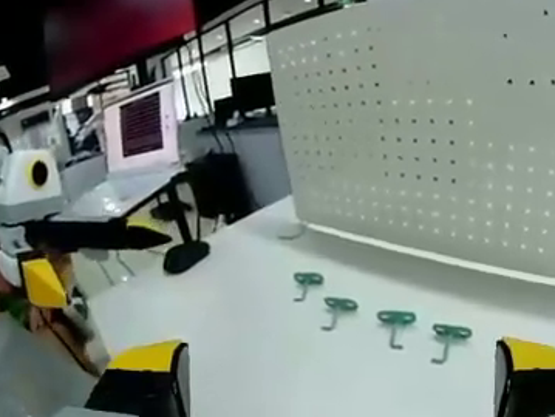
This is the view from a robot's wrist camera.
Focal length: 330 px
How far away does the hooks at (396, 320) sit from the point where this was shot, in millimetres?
around 343 mm
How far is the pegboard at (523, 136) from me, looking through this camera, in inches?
around 11 in
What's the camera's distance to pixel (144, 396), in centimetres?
around 7 cm
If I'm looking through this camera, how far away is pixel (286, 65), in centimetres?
around 51 cm
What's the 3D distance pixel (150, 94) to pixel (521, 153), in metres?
around 0.86 m
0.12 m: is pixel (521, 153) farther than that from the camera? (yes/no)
yes
